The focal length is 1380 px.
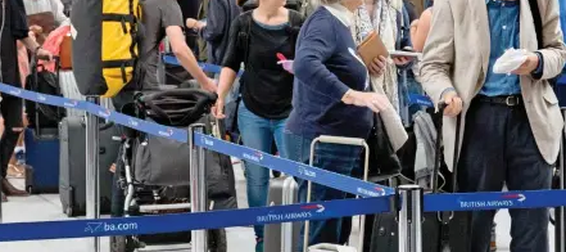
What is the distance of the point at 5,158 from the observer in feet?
30.8

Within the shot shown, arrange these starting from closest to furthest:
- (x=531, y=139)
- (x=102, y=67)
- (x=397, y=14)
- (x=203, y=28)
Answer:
(x=531, y=139)
(x=397, y=14)
(x=102, y=67)
(x=203, y=28)

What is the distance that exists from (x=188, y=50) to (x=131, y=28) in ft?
1.16

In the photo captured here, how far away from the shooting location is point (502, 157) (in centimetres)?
516

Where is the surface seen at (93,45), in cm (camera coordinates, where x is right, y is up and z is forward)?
(-108, 46, 789)

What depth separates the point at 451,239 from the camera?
5.11 m

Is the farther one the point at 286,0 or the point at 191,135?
the point at 286,0

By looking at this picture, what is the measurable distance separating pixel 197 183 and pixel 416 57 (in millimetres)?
1292

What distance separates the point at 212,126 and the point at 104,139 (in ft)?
3.42

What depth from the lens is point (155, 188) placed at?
23.3 feet

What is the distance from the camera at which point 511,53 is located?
16.3 ft

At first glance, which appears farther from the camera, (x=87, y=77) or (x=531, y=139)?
(x=87, y=77)

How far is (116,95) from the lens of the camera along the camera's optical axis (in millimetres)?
8063

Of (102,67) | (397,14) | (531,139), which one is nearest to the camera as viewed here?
(531,139)

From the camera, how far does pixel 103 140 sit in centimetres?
792

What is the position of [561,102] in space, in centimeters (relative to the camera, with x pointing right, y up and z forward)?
(170, 14, 838)

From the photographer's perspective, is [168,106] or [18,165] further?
[18,165]

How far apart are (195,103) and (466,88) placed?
2.10 m

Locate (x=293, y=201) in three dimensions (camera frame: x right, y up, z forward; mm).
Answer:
(42, -308, 5681)

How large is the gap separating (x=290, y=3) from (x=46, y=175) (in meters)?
2.57

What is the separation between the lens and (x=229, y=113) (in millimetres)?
7669

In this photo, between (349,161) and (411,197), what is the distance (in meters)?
1.74

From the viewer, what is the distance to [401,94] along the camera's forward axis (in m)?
6.52
